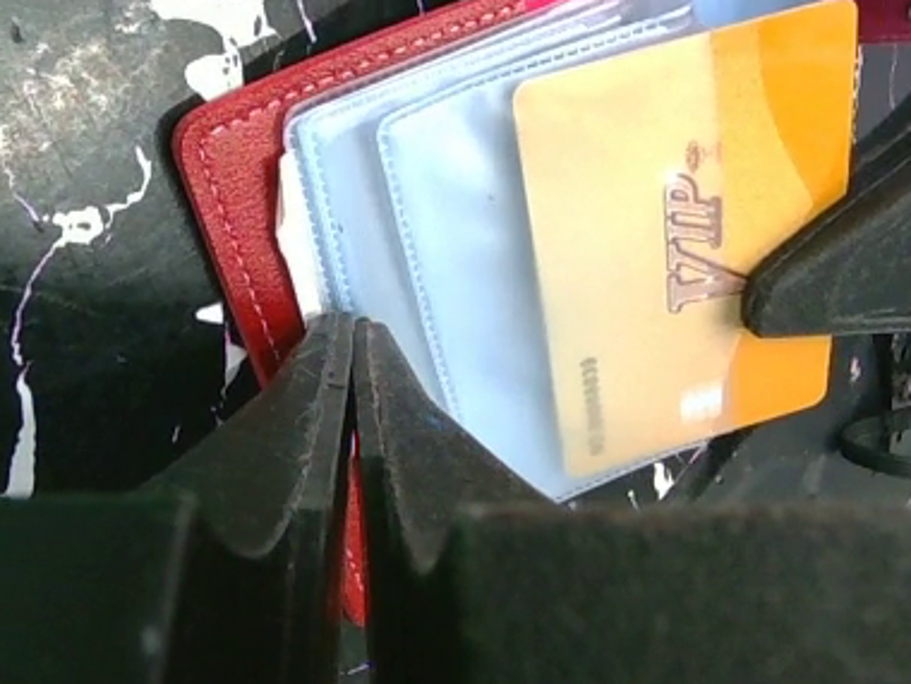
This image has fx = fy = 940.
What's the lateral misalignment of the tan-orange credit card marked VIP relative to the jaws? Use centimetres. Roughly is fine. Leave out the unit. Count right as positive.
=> 5
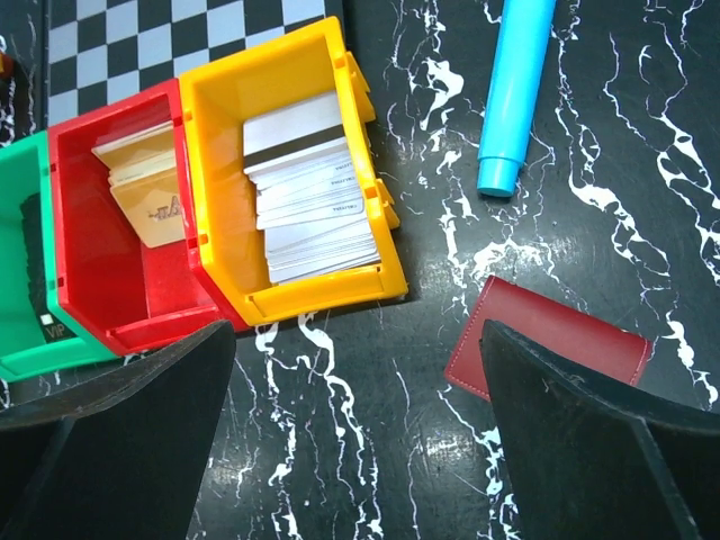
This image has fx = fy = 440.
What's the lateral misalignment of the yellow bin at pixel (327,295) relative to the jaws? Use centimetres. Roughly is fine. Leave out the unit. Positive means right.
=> -2
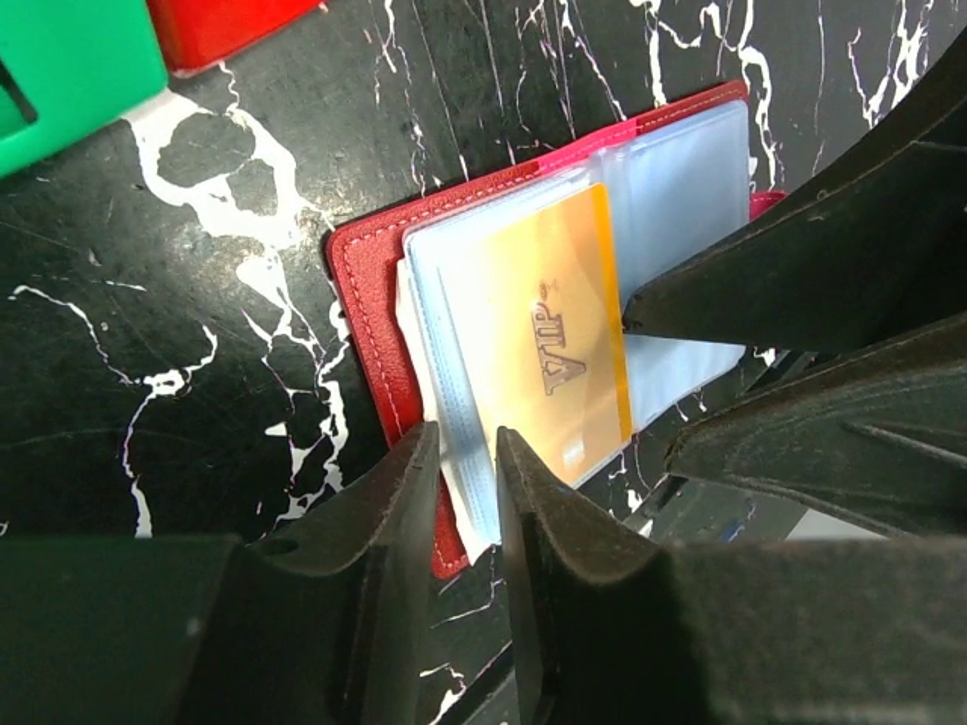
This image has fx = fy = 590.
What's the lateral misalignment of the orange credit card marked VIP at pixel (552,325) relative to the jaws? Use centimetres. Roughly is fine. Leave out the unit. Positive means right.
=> 2
